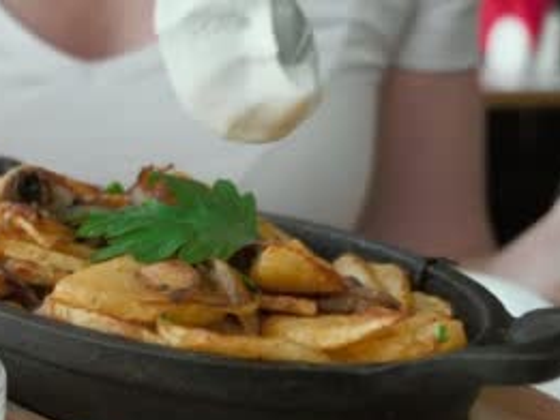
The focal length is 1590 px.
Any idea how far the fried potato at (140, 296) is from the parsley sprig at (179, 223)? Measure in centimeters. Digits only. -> 4.5
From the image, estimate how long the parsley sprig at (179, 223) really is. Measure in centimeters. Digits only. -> 5.7
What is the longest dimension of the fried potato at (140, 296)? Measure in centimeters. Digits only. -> 5.9
